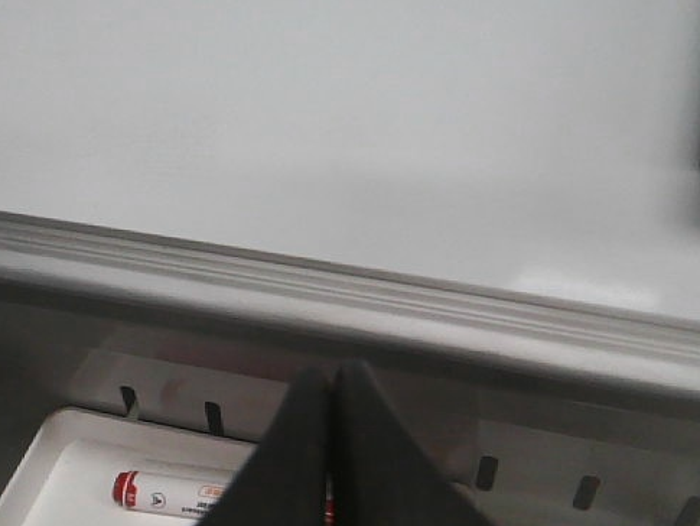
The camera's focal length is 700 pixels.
Now find how far the spot at pixel 386,382 is from the red-capped marker at 163,492. In mm, please. A rough figure will do. Answer: Roughly 148 millimetres.
Estimate the real-world distance between the white tray at 42,471 and the spot at pixel 124,166. In mm, please. A rough figure will do. Answer: Roughly 173 millimetres.
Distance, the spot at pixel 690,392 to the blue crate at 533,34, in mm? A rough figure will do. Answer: Not found.
What depth does the camera see the spot at pixel 446,20 at, in mm? A rough figure will do. Answer: Roughly 187 millimetres.
So how far away from us is the spot at pixel 191,142 in this picture, in mm? A rough figure will do. Answer: Roughly 198 millimetres.
